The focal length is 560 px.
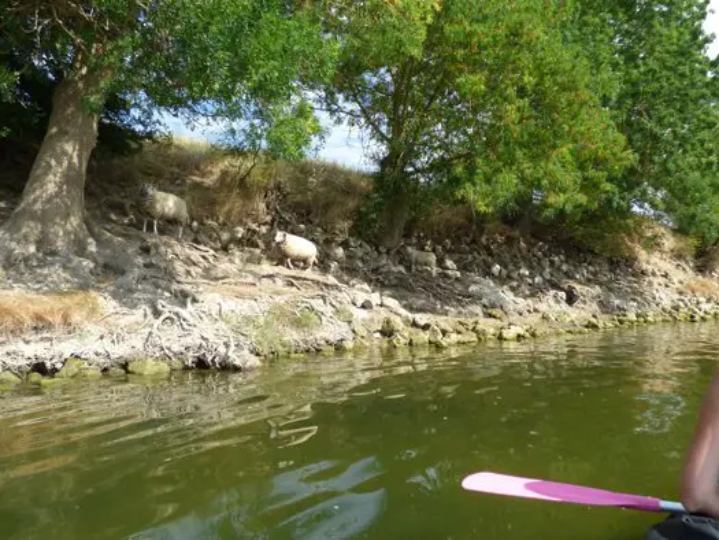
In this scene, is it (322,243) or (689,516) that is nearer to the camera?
(689,516)

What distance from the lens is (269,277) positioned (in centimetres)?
1209

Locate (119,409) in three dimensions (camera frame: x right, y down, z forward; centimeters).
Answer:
(-253, 147, 597)

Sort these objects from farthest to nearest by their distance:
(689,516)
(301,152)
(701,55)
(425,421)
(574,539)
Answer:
(701,55) → (301,152) → (425,421) → (574,539) → (689,516)

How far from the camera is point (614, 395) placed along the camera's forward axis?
21.7ft

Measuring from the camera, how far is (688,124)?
59.1 ft

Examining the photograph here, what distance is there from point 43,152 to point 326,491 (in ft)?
30.7

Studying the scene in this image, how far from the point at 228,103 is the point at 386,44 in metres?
4.32

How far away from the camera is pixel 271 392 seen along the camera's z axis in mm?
6814

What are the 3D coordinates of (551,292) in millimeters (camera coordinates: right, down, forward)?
(6075, 718, 17624)

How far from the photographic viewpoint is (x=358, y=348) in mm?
10666

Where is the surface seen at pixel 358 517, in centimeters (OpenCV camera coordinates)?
(-1, 146, 331)

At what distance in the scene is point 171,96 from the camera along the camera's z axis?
9.07 m

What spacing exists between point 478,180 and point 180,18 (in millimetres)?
7292

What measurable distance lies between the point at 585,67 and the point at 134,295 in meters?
11.3

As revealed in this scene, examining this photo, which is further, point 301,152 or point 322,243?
point 322,243

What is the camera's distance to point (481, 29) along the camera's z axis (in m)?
12.4

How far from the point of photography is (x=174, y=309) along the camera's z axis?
30.1 feet

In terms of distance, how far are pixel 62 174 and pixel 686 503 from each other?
424 inches

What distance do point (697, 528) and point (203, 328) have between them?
769cm

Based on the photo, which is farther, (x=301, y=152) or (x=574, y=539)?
(x=301, y=152)

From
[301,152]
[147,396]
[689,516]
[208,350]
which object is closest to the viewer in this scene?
[689,516]

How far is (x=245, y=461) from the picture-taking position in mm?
4267
